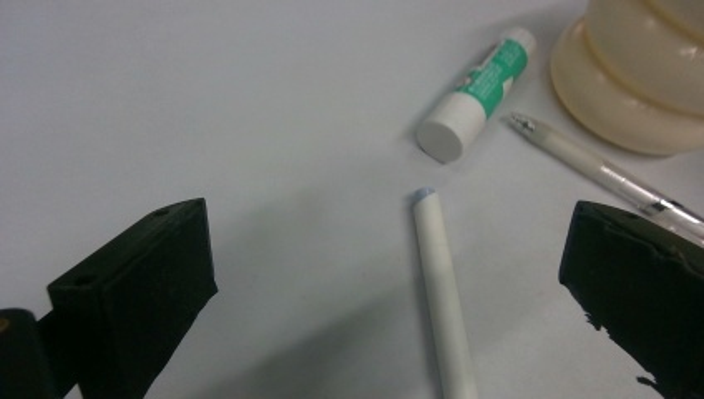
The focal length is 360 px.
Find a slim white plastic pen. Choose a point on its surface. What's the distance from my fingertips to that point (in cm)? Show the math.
Where the fingertips would meet: at (382, 224), depth: about 11.4 cm
Slim white plastic pen: at (442, 291), depth: about 15.6 cm
Ahead = object depth - fingertip depth = 15.6 - 11.4 = 4.2 cm
Right of the fingertips: about 2.9 cm
Down from the fingertips: about 3.2 cm
Straight-line distance = sqrt(ahead^2 + right^2 + down^2) = sqrt(4.2^2 + 2.9^2 + 3.2^2) = 6.0 cm
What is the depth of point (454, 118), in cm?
17.2
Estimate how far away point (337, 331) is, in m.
0.146
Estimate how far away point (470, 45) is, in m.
0.234
